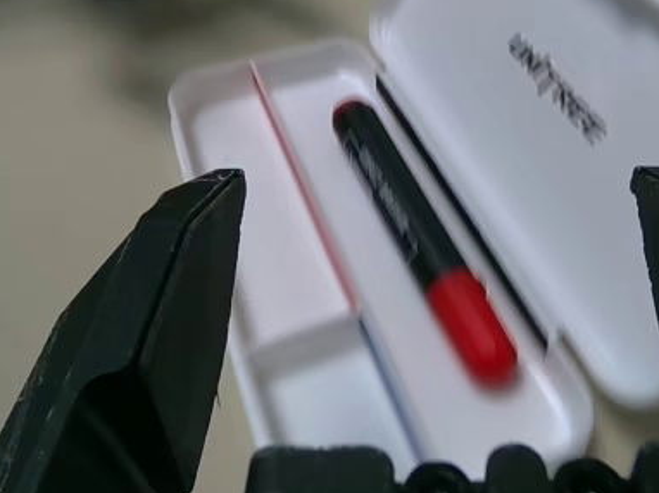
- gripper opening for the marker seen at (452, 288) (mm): 15
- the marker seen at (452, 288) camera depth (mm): 206
